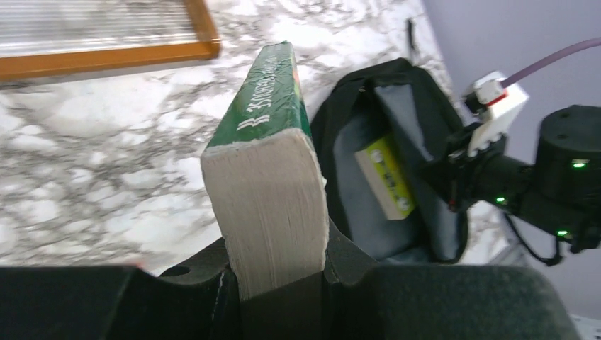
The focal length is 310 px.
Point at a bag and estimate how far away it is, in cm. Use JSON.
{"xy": [387, 100], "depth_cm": 47.7}
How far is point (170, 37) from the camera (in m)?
0.395
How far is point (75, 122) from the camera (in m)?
0.322
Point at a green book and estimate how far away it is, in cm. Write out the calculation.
Pixel: (261, 173)
Edges: (205, 184), (316, 159)
Apparent span = sqrt((316 - 205)^2 + (184 - 159)^2) = 114 px
True span: about 2.6 cm
Distance from the camera = focal length * true span / apparent span = 310 * 2.6 / 114 = 7.1 cm
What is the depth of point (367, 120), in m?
0.509
